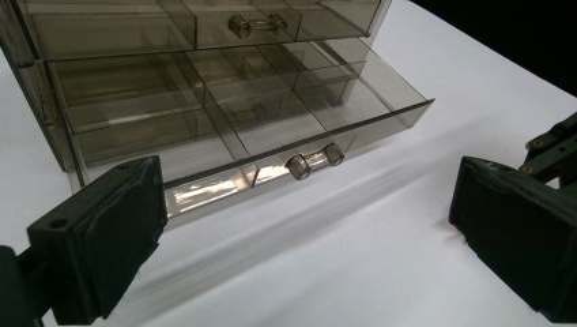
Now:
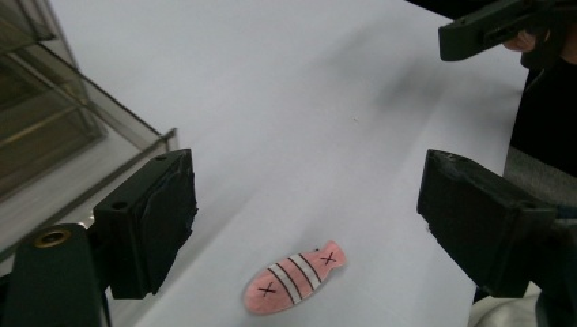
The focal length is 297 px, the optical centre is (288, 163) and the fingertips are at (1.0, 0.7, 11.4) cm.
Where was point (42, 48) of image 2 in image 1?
[362, 39]
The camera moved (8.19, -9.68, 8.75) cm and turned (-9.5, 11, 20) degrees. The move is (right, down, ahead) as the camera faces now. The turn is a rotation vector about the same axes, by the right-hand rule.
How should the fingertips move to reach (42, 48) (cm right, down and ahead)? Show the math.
In image 1: (362, 39)
Lens distortion: small
Without the rotation = (362, 39) rotated by (9.5, -11, -20) degrees = (250, -30)
Parallax in x = 250 − 42 = 208 px
Pixels from centre = 250 − 288 = -38 px
Depth = (focal length × move right − pixels from centre × move ahead) / parallax = (297 × 8.19 − (-38) × 8.75) / 208 = (2432.43 − (-332.5)) / 208 = 2764.93 / 208 = 13.3 cm
Right of the camera ≈ -11.2 cm
Down from the camera ≈ -5.2 cm
Offset = (right, down, depth) − fingertips = (-11.2, -5.2, 13.3) − (1.0, 0.7, 11.4) = (-12.2, -5.9, 1.9) cm
Would closing now pinch that exact spot? no
